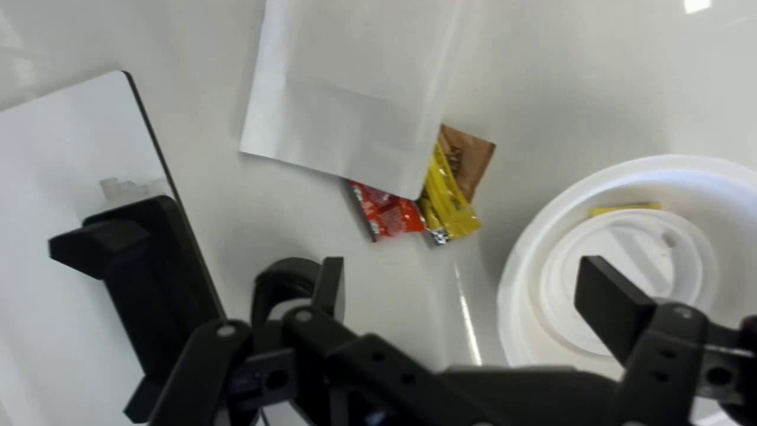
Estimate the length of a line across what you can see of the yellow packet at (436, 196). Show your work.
Real size ≈ 2.6 cm
Edges: (419, 206), (457, 185)
Size in pixels = √((457 − 419)² + (206 − 185)²) = 43 px
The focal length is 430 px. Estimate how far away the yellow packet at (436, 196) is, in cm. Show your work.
Depth = focal length × real size / size in pixels = 430 × 2.6 / 43 = 26.0 cm
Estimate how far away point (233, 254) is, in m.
0.291
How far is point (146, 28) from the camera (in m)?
0.262
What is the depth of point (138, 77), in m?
0.270
